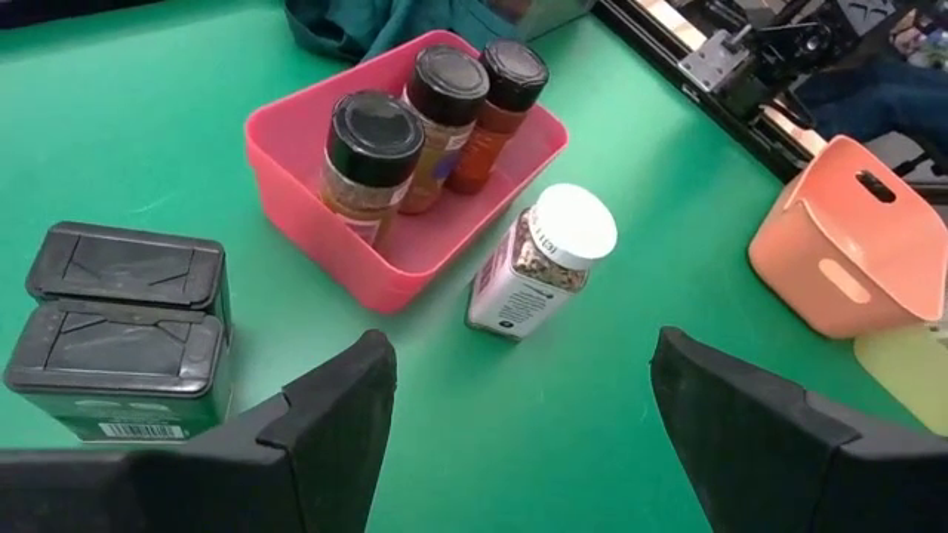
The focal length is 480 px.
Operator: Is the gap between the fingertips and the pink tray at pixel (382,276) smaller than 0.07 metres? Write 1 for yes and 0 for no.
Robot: 0
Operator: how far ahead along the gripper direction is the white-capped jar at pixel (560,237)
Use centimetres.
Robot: 12.6 centimetres
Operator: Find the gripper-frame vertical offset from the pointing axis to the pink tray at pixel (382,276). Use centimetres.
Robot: down: 3.1 centimetres
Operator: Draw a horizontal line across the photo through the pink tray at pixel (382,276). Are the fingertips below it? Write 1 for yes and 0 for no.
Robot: 1
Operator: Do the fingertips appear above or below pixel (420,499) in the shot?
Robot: above
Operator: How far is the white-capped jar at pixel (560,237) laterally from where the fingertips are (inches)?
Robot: right: 1.1 inches
